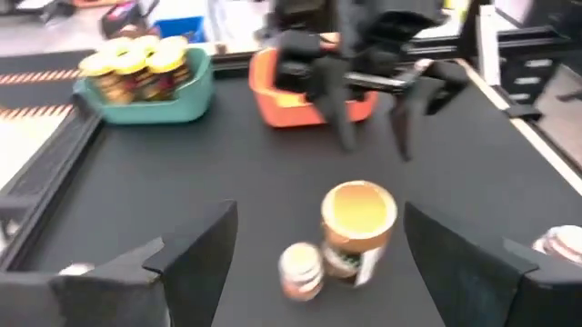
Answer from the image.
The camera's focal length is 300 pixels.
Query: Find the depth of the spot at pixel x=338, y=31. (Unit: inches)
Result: 11.9 inches from the camera.
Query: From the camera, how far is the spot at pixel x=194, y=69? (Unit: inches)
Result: That's 21.6 inches.
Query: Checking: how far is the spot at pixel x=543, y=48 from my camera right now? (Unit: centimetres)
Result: Maybe 62.0 centimetres.
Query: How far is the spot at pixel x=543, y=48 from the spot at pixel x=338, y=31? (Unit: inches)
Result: It's about 23.2 inches.
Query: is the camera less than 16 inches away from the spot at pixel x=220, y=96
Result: no
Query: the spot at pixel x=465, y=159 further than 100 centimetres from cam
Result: no
